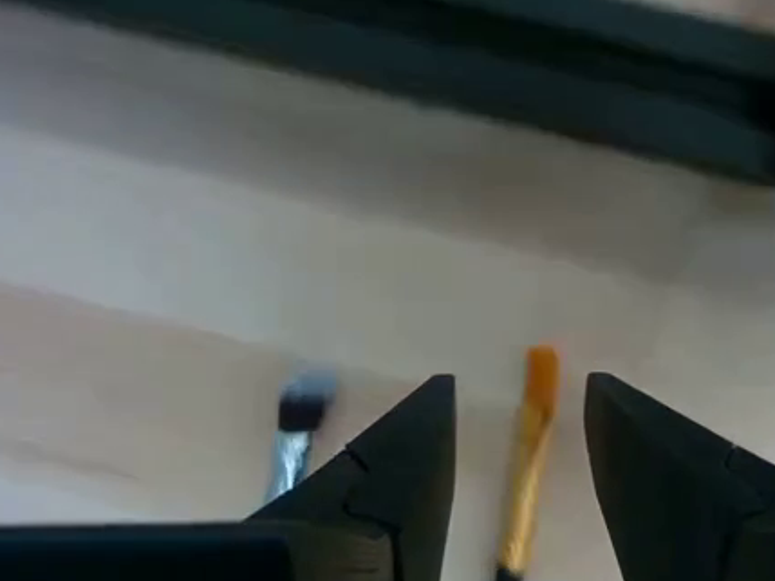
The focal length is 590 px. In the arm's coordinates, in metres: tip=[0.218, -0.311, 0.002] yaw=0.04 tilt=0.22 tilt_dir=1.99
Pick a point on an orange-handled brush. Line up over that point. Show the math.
Orange-handled brush: pixel (522, 471)
Where the gripper would land: (532, 390)
Gap right in the picture ≈ -0.002 m
Gap up in the picture ≈ -0.018 m
Picture right, in the arm's axes = (cos(yaw), sin(yaw)) = (cos(0.04), sin(0.04)) = (0.999, 0.040)
Picture up, in the arm's axes = (-sin(yaw), cos(yaw)) = (-0.040, 0.999)
Move = gap right × picture right + gap up × picture up = -0.002 × (0.999, 0.040) + (-0.018) × (-0.040, 0.999) = (-0.001, -0.018) m
New position = tip + move = (0.218, -0.311) + (-0.001, -0.018) = (0.217, -0.329) m
Distance to move = √((-0.001)² + (-0.018)²) = 0.018 m
Lined up already (within 0.02 m)? 0.018 < 0.02, so yes
